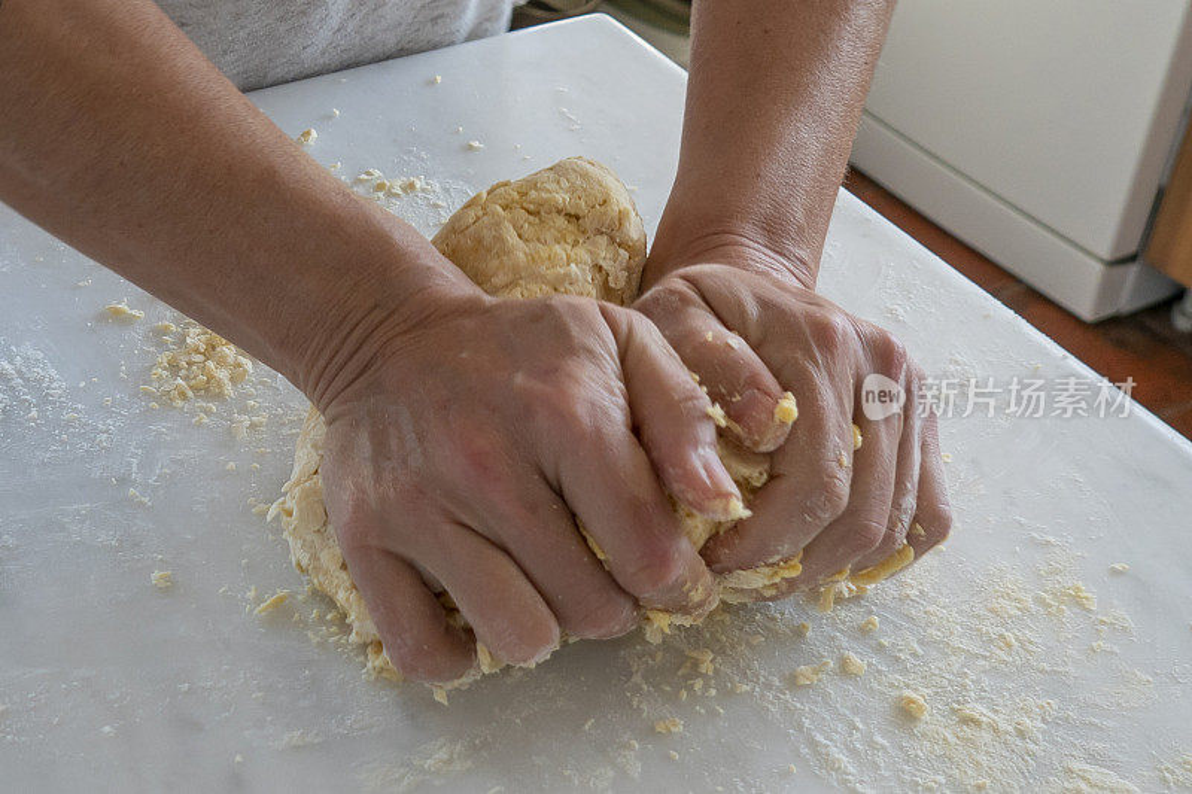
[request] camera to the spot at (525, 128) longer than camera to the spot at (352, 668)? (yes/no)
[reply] Yes
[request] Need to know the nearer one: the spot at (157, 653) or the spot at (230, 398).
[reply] The spot at (157, 653)
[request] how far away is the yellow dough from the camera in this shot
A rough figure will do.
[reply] About 58cm
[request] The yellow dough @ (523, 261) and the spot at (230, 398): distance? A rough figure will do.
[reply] About 12cm
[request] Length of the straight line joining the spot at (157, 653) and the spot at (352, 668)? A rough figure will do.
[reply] About 6cm
